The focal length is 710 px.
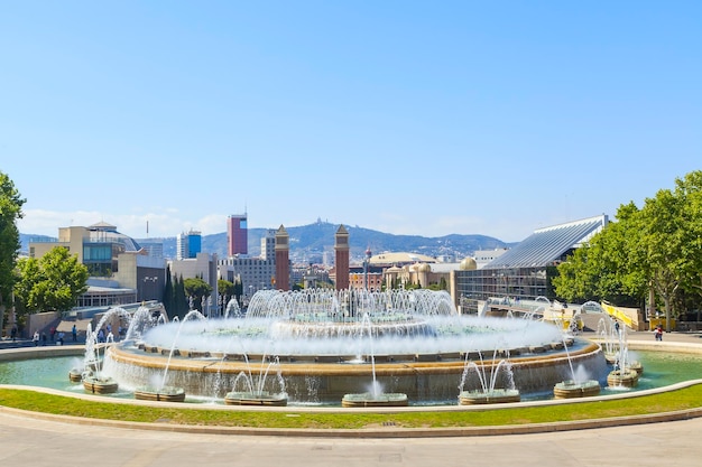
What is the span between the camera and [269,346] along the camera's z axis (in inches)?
1046

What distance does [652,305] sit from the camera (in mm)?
51719

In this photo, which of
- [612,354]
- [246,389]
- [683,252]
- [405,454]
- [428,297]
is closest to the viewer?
[405,454]

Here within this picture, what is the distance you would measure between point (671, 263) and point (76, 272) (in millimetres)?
43654

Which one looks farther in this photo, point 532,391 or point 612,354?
point 612,354

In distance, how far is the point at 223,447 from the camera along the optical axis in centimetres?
1544

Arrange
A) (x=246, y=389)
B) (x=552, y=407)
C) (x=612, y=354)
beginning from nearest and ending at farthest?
(x=552, y=407) < (x=246, y=389) < (x=612, y=354)

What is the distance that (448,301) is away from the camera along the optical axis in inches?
2028

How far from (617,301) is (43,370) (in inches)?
1857

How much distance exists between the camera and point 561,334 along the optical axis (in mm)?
31922

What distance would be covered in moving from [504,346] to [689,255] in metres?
25.6

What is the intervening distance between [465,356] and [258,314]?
34.5 m

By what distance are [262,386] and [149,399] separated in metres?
3.46

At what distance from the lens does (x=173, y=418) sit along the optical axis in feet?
59.6

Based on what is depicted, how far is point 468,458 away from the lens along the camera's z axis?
14.2 m

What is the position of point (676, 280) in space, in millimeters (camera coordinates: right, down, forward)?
(22026, 3184, 48125)

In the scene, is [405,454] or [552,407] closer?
[405,454]

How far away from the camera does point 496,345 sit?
86.3 ft

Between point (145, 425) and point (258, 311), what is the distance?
3998cm

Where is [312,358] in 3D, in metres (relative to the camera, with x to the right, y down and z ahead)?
(-1.31, 4.26, 24.16)

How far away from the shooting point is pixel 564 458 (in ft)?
46.5

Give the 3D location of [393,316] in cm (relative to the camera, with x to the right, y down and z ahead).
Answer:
(217, 429, 3678)

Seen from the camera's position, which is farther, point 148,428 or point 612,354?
point 612,354
